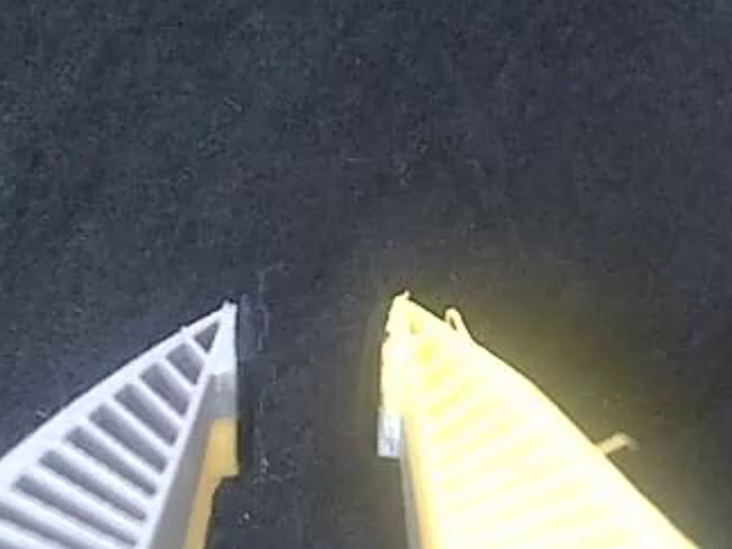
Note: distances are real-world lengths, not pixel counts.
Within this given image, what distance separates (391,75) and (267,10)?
27 mm

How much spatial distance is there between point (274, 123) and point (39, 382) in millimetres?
63

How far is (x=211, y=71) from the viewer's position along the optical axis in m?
0.193

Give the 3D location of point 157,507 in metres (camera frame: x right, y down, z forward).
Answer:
(-0.019, 0.022, 0.097)

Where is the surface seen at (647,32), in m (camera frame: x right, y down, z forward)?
(0.056, -0.048, 0.204)

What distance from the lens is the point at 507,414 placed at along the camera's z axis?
115 mm

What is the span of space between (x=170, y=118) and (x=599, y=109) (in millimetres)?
84

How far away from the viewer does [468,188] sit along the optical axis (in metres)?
0.197

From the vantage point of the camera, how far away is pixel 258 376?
18.9 cm

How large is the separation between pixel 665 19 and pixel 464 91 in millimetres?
44

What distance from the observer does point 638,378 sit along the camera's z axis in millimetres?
196

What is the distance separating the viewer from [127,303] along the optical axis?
18.7 cm

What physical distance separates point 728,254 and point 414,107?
0.220 feet

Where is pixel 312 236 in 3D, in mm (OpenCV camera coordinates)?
(-10, -7, 192)

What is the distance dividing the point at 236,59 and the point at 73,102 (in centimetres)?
3.1

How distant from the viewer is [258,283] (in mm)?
190

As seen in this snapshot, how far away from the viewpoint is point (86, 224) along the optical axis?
0.188 metres

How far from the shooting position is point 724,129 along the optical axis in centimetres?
20.3
